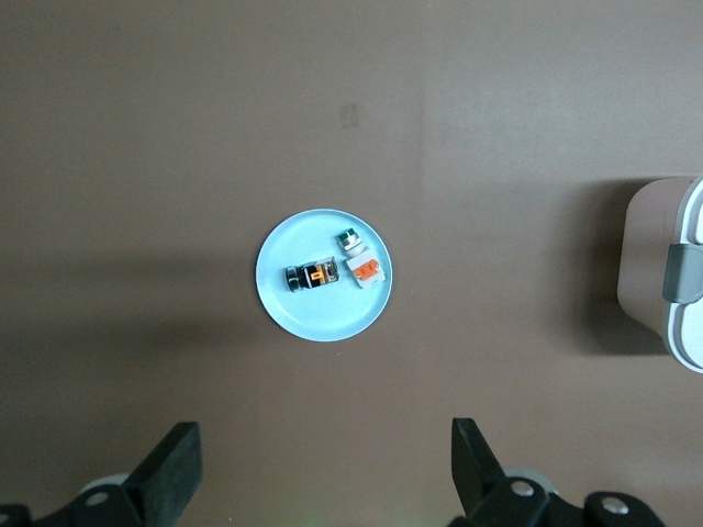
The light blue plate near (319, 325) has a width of 0.187 m.
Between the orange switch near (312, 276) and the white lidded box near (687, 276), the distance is 0.421 m.
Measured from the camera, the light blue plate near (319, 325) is 0.603 m away.
